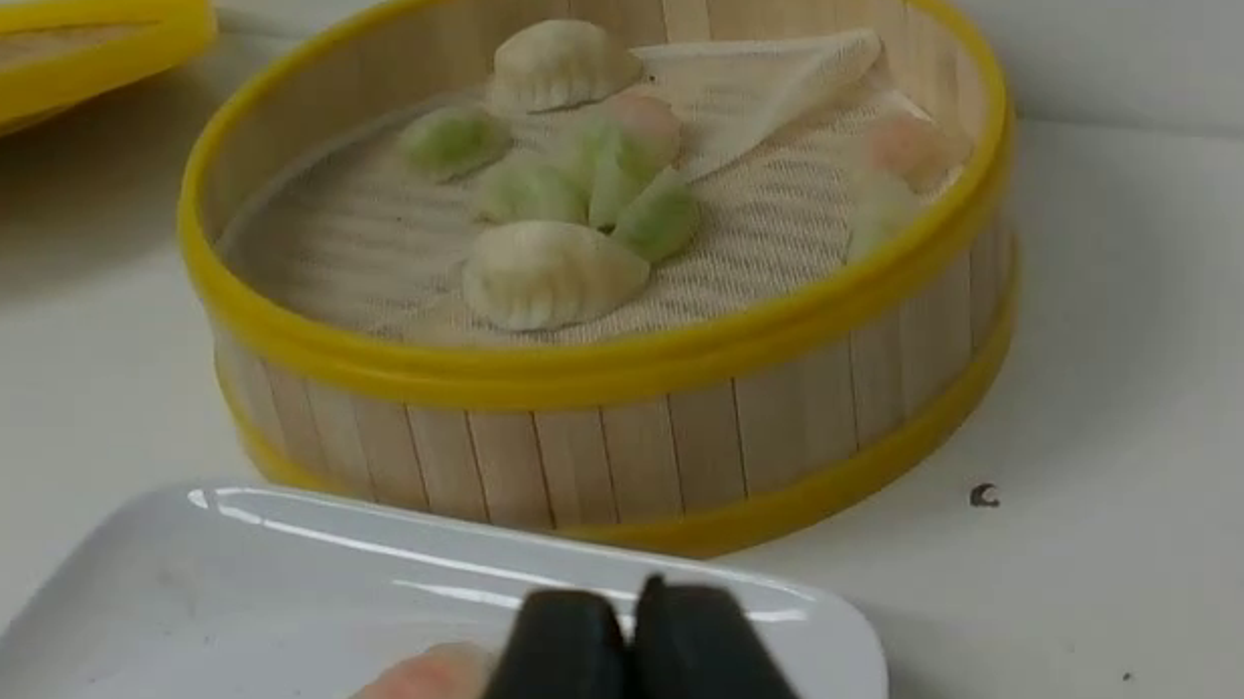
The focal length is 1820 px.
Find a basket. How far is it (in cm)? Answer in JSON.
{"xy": [674, 442], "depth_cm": 49.4}
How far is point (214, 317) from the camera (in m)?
0.549
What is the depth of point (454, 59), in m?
0.689
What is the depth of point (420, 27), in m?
0.681
